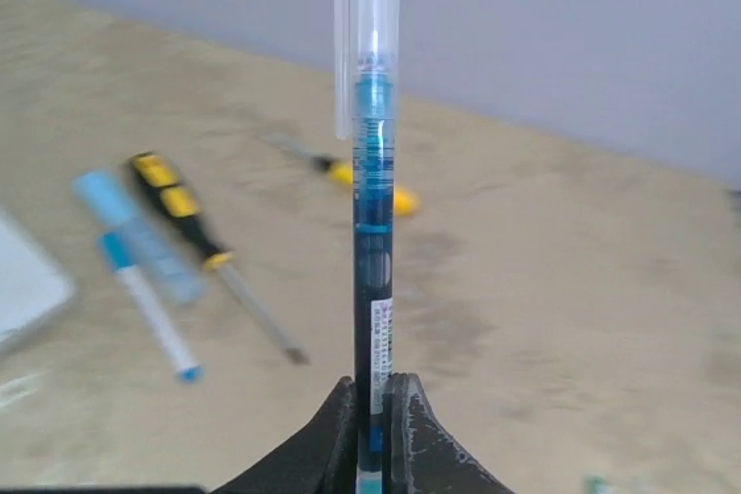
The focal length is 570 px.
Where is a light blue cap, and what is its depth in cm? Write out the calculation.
Position in the image: (102, 194)
Endpoints: (87, 173), (124, 221)
Size in the image = sqrt((124 - 87)^2 + (221 - 173)^2) = 61 px
Real size ≈ 4.5 cm
Distance = focal length * real size / size in the image = 570 * 4.5 / 61 = 42.0 cm
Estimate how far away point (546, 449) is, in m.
0.51
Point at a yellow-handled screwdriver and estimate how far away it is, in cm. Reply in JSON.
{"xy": [164, 190], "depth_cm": 41.8}
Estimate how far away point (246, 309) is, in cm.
43.7
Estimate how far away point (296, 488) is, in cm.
8.0
